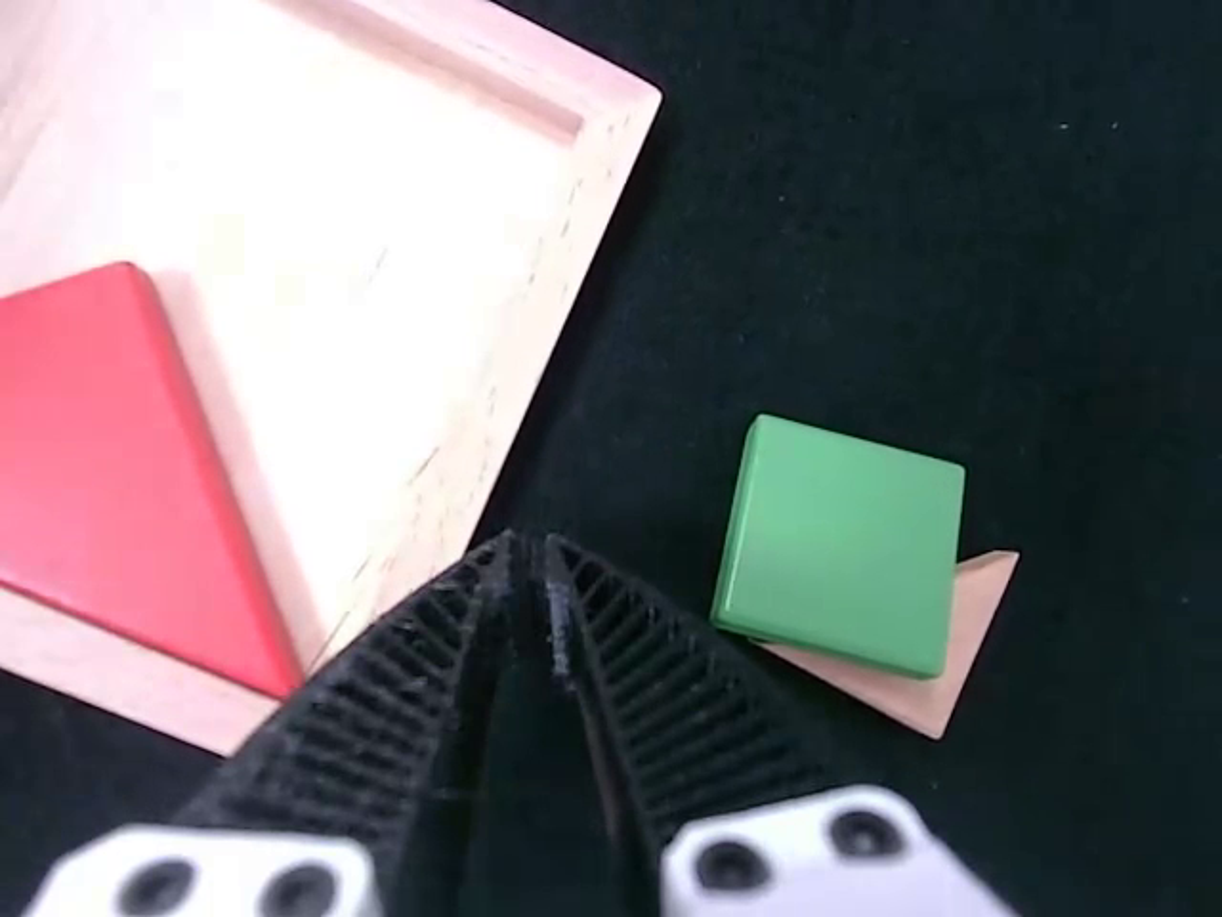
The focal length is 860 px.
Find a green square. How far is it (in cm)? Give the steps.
Pixel: (841, 543)
Opposite edges: (729, 519), (954, 574)
Size in pixels = √((954 - 729)² + (574 - 519)²) = 232 px
Actual size ≈ 3.6 cm
Depth = focal length × actual size / size in pixels = 860 × 3.6 / 232 = 13.3 cm
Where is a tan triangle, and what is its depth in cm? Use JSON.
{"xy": [948, 671], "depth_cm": 14.3}
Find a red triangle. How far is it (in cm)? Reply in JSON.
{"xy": [115, 459], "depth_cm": 12.9}
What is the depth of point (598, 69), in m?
0.145
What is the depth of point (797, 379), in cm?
15.1
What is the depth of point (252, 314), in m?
0.136
